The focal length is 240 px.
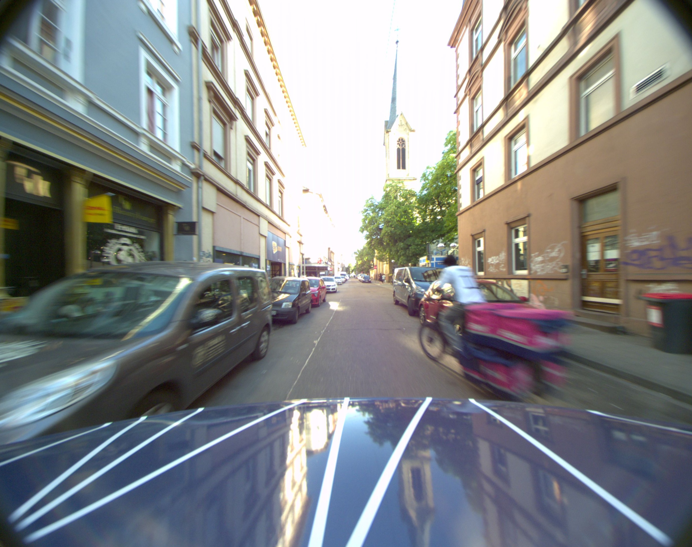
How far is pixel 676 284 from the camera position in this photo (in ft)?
15.5

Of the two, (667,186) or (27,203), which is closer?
(27,203)

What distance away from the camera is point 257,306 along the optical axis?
4.38 meters

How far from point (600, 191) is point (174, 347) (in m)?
9.39

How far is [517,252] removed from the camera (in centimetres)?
980

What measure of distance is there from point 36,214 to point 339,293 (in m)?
18.6

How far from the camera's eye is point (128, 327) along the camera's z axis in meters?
3.43

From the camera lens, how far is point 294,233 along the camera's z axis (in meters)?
22.7

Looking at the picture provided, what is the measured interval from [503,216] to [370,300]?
8.54 m

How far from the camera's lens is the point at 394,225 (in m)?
23.9

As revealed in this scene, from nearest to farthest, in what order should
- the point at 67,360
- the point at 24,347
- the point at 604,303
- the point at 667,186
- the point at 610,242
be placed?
the point at 67,360, the point at 24,347, the point at 667,186, the point at 604,303, the point at 610,242

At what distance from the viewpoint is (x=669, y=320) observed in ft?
14.1

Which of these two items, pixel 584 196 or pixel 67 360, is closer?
pixel 67 360

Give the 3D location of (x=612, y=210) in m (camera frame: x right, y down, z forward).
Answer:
(6.97, -1.71, 6.38)

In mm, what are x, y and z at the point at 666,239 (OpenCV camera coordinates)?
(6415, -743, 4880)

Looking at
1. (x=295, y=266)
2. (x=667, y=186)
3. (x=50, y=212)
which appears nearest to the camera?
(x=50, y=212)

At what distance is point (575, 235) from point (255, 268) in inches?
528

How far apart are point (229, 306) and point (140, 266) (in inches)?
206

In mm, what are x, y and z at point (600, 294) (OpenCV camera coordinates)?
(6701, 487, 6423)

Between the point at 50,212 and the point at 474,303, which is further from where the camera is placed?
the point at 50,212

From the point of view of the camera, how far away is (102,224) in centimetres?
481

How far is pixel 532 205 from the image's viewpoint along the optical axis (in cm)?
850

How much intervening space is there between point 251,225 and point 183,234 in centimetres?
587
